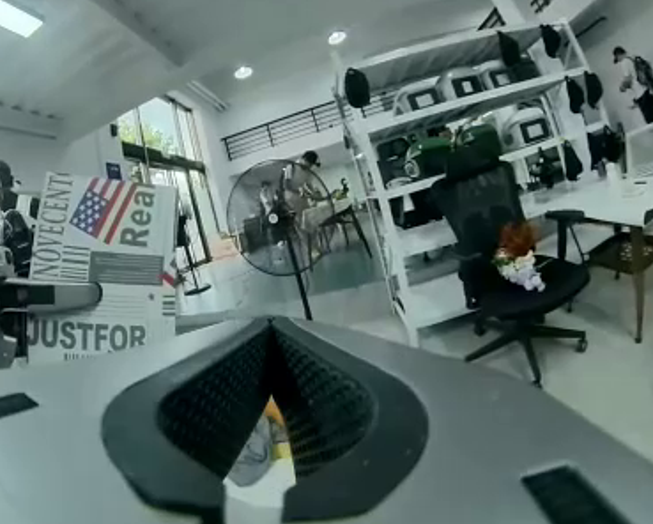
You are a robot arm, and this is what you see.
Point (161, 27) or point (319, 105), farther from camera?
point (319, 105)
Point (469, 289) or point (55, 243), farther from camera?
point (469, 289)
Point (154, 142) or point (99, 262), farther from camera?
point (154, 142)
